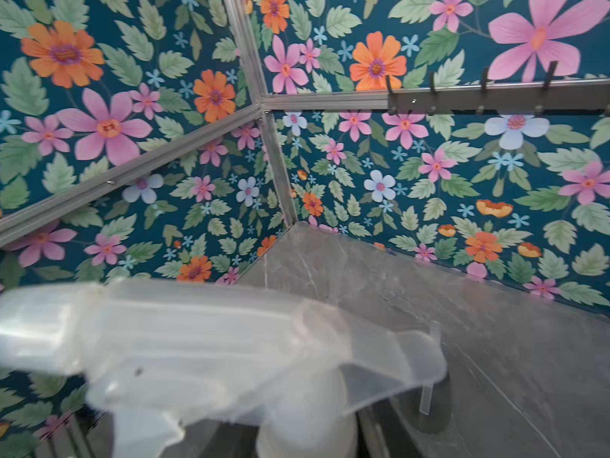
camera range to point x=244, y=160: 30.1in.
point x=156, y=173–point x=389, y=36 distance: 21.6in.
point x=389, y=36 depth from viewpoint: 18.8in.
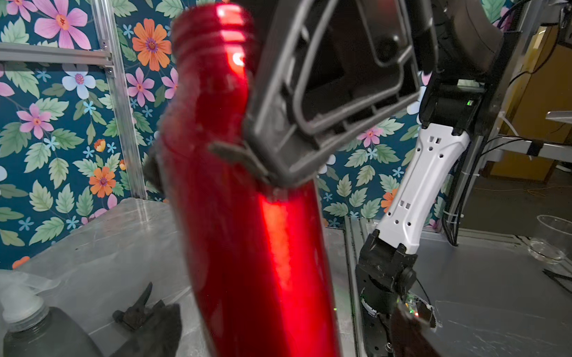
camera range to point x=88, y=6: 23.8in.
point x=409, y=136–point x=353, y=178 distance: 7.4in.
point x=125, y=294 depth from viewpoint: 18.1in.
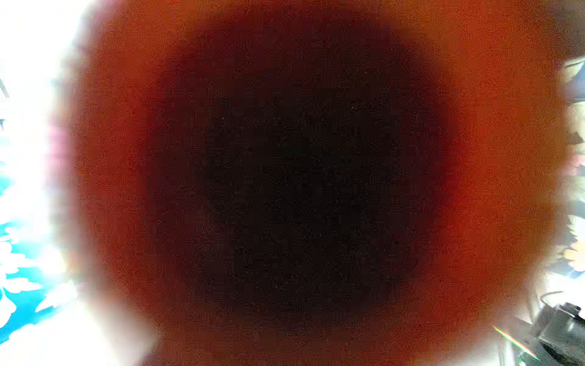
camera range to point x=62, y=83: 2.3in.
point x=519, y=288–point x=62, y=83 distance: 5.3in.
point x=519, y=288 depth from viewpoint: 2.1in.
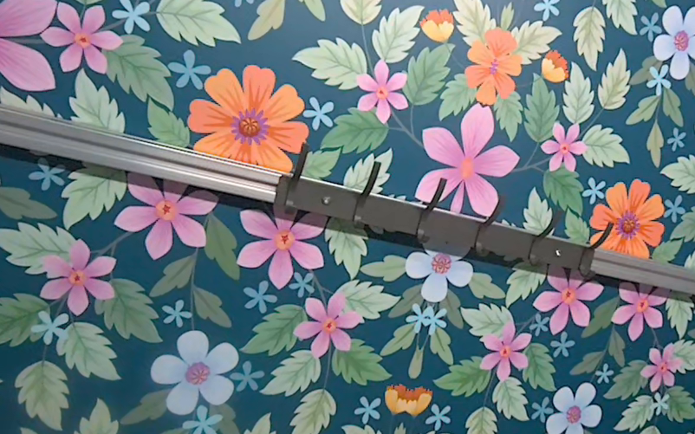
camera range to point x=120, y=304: 26.4in.
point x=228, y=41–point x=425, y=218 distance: 10.9in.
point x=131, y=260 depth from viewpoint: 26.1in.
